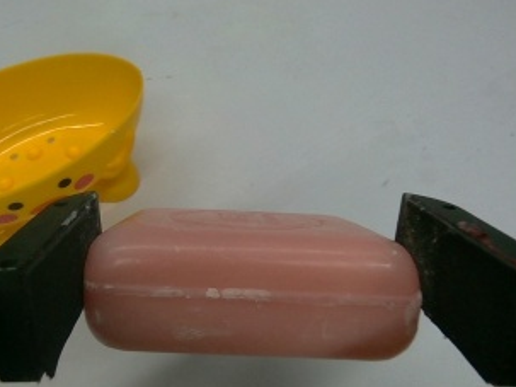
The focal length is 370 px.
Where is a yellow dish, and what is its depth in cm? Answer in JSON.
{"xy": [19, 142], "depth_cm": 19.3}
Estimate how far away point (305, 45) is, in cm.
26.4
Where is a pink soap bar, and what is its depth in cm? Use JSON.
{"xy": [220, 282], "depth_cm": 7.4}
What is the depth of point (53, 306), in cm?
7.1
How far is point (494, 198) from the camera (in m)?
0.194
